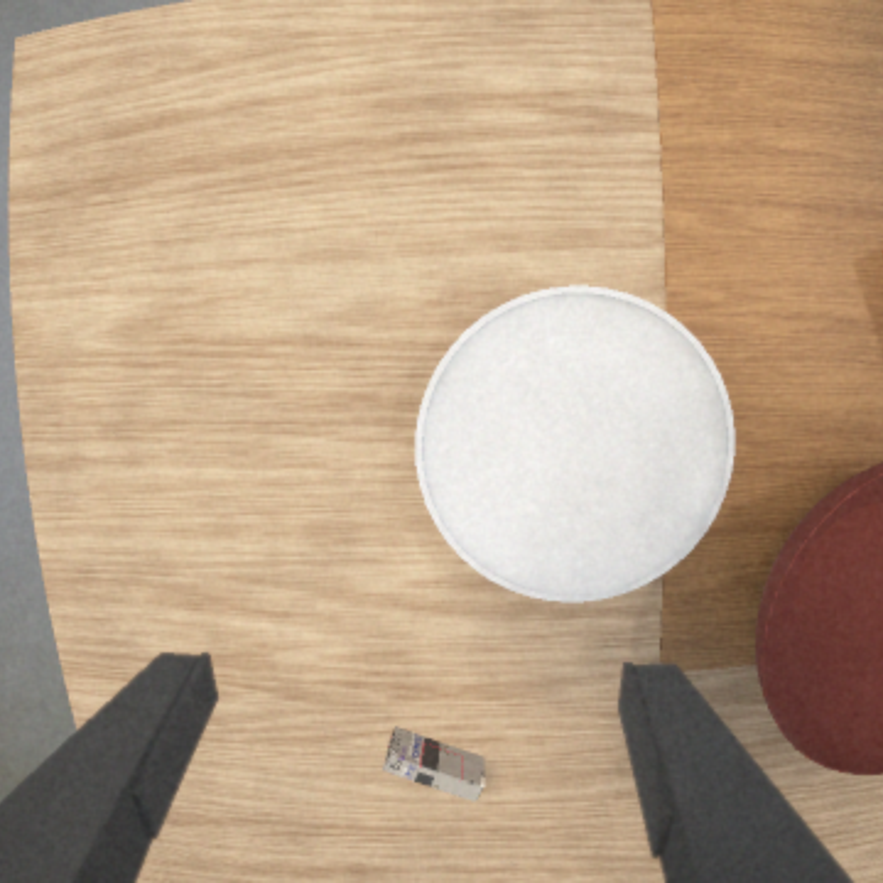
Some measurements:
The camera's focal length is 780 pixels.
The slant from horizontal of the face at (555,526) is 0°.
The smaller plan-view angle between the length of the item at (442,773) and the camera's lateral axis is 21°.
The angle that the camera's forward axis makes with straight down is 11°.
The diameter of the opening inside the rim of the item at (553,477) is 16 centimeters.
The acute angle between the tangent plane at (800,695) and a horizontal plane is 47°.
